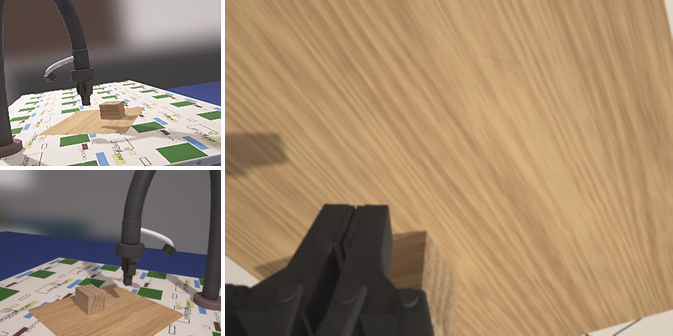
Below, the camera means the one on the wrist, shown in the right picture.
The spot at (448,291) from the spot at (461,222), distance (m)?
Looks like 0.044 metres.
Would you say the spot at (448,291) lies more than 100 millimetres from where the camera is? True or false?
true
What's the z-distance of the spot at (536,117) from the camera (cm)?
About 17.1 centimetres.
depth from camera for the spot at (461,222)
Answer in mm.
The depth is 210 millimetres.
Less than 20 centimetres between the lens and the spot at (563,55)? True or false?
true
